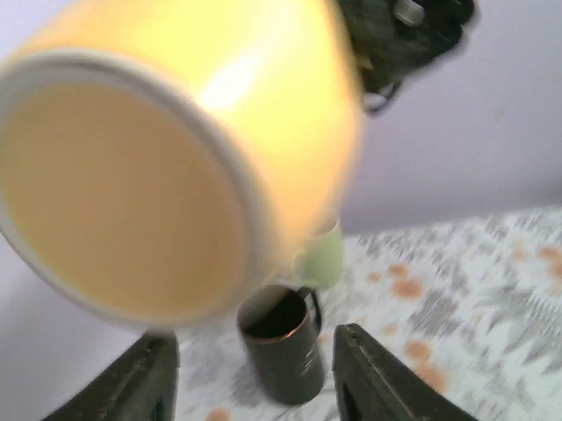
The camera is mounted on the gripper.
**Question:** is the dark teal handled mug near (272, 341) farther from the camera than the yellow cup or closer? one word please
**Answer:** farther

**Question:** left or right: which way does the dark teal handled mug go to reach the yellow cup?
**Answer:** left

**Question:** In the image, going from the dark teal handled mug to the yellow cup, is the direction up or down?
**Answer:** up

